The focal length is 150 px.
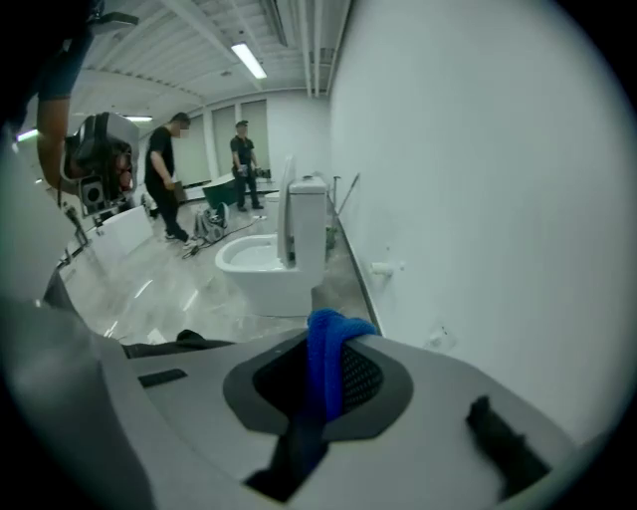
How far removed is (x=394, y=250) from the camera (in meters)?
0.599

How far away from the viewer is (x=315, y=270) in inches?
25.37

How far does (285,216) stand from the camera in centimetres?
50.0

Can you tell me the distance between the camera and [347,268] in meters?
1.251

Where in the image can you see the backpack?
(179, 341)

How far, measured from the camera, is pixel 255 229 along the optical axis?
71.75 inches

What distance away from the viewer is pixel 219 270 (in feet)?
3.846

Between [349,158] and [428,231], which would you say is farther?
[349,158]

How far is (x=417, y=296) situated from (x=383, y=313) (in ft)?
0.977

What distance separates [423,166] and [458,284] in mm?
360

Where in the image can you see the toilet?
(275, 253)

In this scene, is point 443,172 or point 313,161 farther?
point 313,161

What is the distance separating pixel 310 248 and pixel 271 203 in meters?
1.132

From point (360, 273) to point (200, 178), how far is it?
17.012 ft

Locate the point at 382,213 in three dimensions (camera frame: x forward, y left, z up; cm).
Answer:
(70.3, -30.6, 20.9)

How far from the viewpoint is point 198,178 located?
11.410 feet

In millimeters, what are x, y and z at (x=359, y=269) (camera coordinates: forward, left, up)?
(1103, -290, -104)

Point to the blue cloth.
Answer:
(321,364)

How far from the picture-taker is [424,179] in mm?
383

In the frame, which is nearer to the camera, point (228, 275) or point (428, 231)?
point (428, 231)
